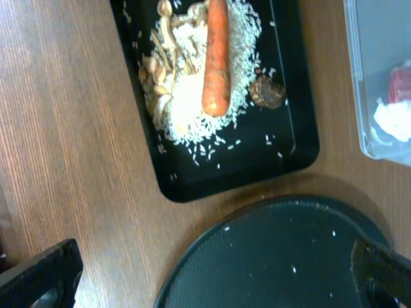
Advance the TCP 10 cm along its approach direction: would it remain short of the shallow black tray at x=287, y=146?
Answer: yes
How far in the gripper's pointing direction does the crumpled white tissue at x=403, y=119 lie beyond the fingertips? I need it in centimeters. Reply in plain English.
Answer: The forward offset of the crumpled white tissue at x=403, y=119 from the gripper's fingertips along the tool axis is 24.0 cm.
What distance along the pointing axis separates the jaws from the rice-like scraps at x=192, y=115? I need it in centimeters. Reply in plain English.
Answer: Counting only the direction the gripper points, the rice-like scraps at x=192, y=115 are ahead of the jaw tips by 23.0 cm.
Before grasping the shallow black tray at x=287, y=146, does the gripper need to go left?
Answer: no
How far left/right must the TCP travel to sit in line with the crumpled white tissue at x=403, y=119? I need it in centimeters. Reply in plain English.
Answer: Measured sideways from the fingers, the position of the crumpled white tissue at x=403, y=119 is 21.8 cm right.
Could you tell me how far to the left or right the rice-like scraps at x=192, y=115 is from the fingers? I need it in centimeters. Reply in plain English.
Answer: The lateral shift required before the jaws line up with the rice-like scraps at x=192, y=115 is 2.9 cm left.
